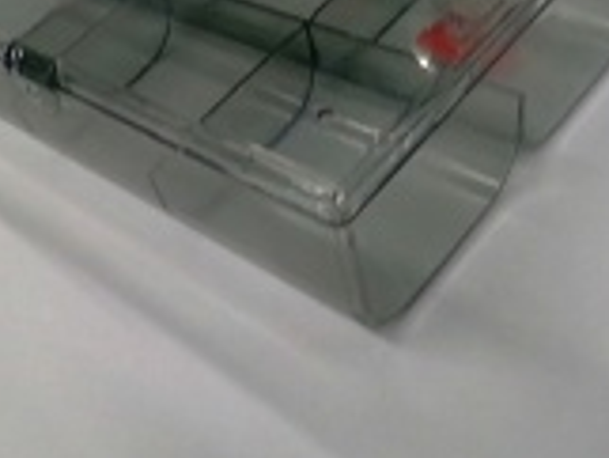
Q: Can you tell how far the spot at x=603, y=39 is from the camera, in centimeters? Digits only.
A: 21.3
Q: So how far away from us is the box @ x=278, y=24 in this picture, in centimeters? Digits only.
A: 22.5
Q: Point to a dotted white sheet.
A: not found
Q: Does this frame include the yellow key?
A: no
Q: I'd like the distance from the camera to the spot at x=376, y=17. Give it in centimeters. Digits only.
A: 24.3
